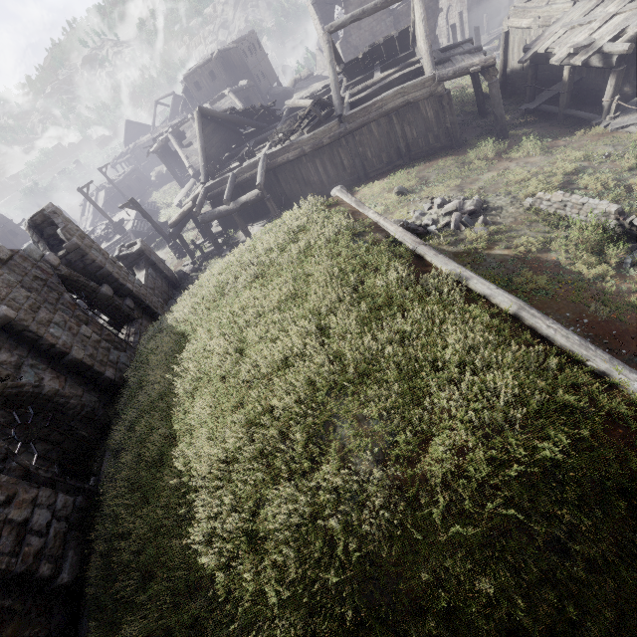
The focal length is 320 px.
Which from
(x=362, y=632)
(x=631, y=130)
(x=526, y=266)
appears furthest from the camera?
(x=631, y=130)

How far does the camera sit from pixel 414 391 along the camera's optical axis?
11.9 ft

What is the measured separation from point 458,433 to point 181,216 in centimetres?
1983

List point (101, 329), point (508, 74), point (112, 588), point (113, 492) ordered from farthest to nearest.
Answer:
point (508, 74), point (101, 329), point (113, 492), point (112, 588)

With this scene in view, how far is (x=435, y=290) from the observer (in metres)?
4.68

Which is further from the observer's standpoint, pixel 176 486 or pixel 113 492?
pixel 113 492

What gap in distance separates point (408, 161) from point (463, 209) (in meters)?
7.55

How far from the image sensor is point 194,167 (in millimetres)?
28656

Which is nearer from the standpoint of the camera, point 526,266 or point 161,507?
point 161,507

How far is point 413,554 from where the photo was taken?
2928mm

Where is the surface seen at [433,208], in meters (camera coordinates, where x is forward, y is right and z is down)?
(11.66, 4.21, -4.03)

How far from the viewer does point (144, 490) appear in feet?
14.5

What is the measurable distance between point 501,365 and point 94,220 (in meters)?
58.1

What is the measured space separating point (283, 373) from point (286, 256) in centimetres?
296

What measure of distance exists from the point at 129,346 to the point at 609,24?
72.3ft

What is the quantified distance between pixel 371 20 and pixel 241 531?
43469 millimetres

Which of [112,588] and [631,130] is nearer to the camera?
[112,588]

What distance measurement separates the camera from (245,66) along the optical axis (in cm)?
3788

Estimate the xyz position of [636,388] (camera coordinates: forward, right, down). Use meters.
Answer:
(2.97, 2.96, 0.65)

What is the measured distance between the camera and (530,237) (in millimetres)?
9242

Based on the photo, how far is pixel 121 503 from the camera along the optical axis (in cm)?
468

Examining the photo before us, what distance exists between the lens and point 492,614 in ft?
9.06

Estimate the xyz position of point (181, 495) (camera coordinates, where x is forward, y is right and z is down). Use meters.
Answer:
(4.07, -1.75, 2.26)
